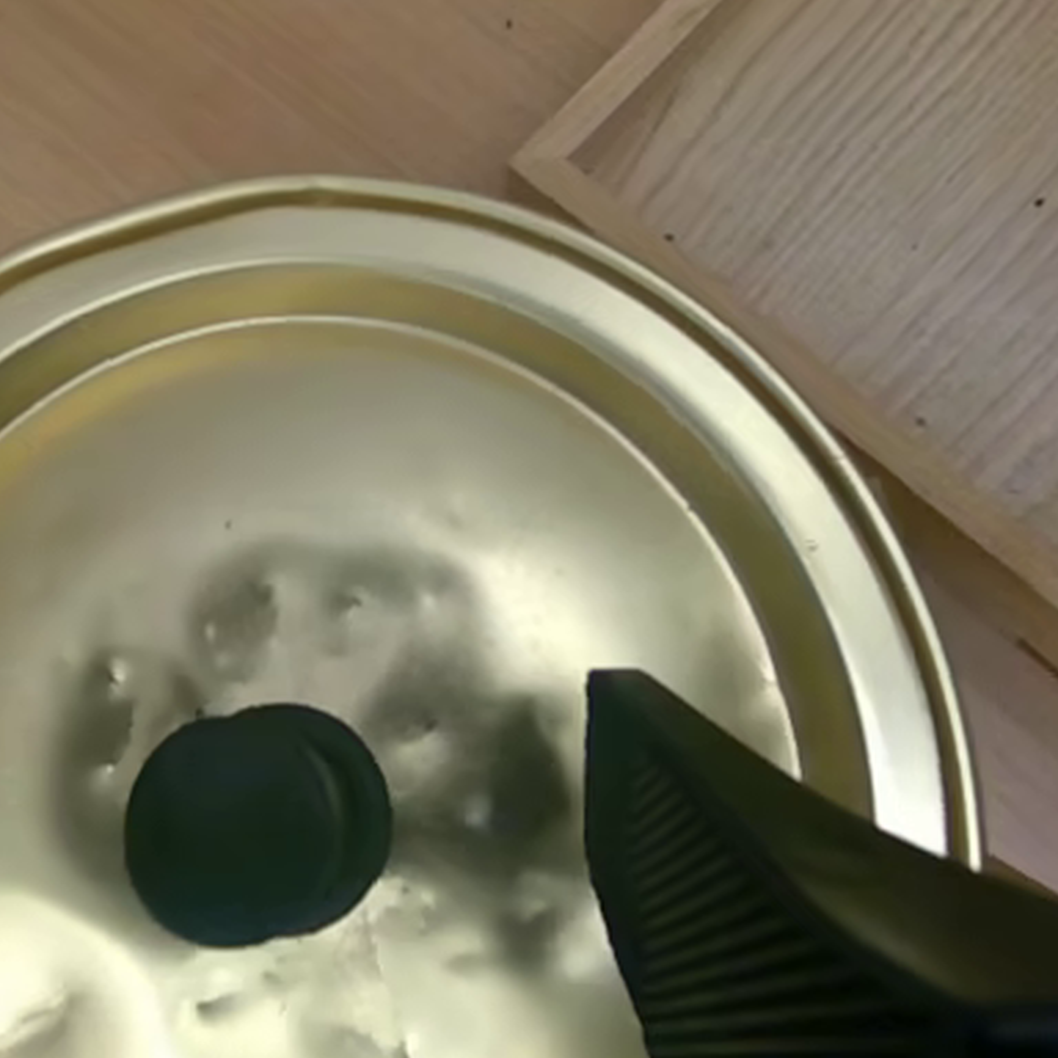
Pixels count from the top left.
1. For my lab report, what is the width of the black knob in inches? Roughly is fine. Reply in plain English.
Measured across, the black knob comes to 1 inch.
